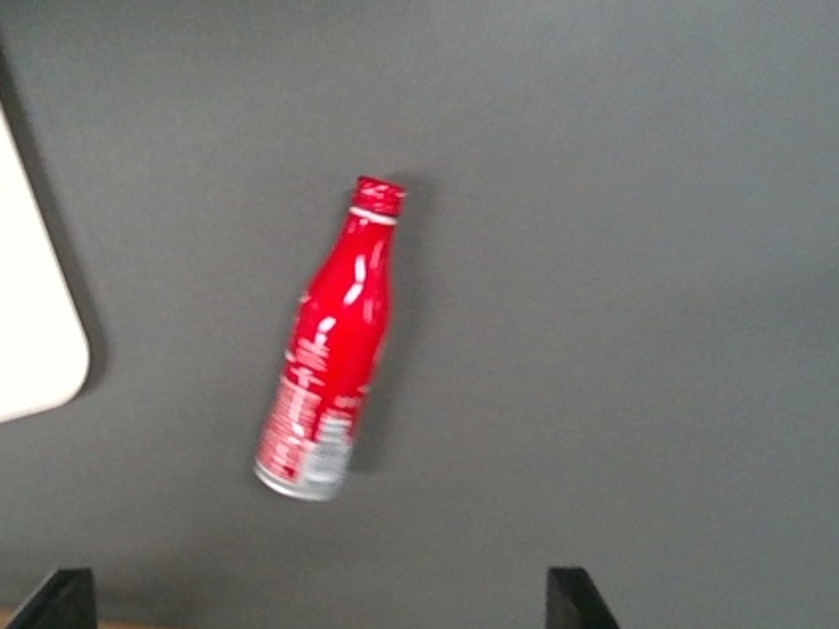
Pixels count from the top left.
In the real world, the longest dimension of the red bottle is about 18.4 cm.
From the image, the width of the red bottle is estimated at 4.8 cm.
